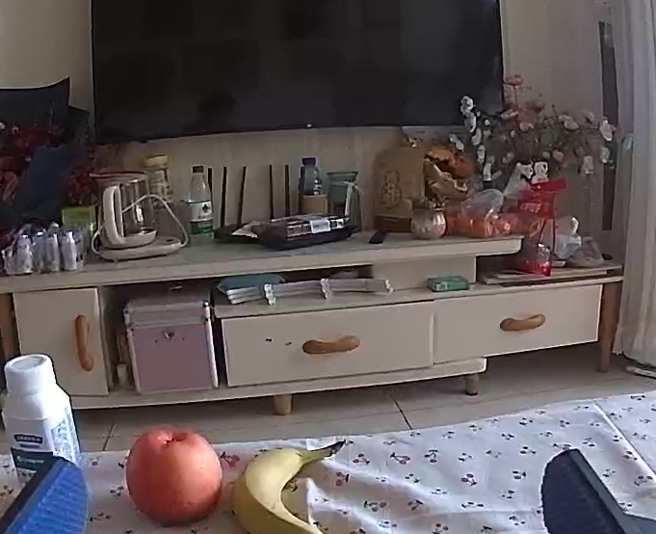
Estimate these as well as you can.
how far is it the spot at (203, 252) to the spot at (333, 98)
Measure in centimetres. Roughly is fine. 57
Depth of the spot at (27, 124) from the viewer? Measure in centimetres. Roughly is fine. 148
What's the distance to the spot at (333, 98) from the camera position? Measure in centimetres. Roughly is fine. 167
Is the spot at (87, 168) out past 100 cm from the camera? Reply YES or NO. YES
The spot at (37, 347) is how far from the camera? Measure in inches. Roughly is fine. 56
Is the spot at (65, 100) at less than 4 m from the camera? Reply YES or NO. YES
